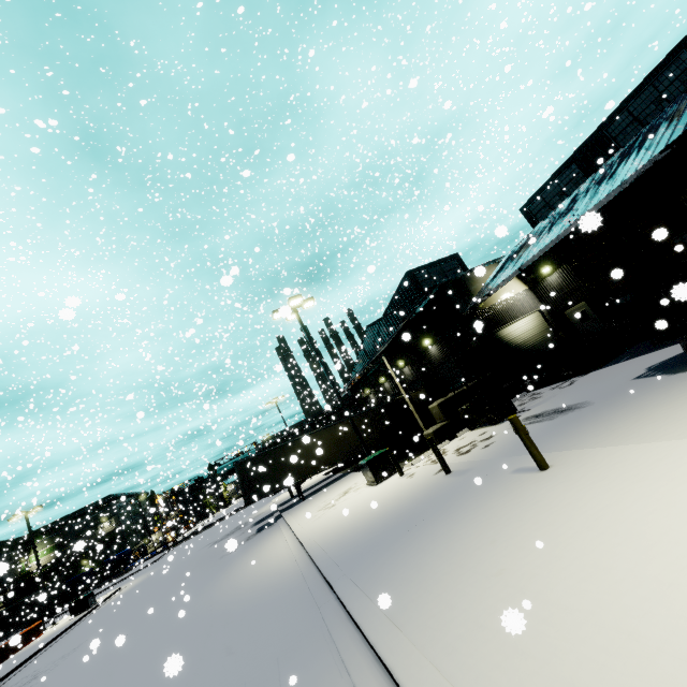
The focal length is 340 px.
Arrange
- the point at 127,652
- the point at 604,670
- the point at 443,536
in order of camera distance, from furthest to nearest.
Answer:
the point at 127,652
the point at 443,536
the point at 604,670

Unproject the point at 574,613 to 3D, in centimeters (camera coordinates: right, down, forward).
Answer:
(219, 256, 326)

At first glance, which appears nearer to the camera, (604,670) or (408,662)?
(604,670)

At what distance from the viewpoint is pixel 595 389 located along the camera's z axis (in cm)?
1180

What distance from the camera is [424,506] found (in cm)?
868

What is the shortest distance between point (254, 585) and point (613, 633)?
1069cm

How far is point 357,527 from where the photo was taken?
9.95m

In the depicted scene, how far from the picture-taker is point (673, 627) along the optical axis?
104 inches

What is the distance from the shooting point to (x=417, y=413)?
58.9 ft

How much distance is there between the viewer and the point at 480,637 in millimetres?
3564

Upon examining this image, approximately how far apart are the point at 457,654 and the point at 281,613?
219 inches

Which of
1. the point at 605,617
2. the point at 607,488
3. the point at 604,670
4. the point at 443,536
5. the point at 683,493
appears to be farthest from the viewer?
the point at 443,536

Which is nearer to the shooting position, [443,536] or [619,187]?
[443,536]

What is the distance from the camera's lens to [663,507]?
4.03 metres

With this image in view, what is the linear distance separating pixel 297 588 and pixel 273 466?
1506 cm

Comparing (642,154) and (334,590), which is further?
(642,154)

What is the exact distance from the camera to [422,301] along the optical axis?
22547 mm

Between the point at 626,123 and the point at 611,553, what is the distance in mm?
23287

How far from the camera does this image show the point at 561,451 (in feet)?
25.8

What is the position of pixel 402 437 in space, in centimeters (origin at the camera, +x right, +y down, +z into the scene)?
(445, 715, 2616)

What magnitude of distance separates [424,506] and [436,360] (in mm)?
17279

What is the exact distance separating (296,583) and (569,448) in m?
7.55

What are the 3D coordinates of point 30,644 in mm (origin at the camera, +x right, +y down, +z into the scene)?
(-22788, 21928, 25016)
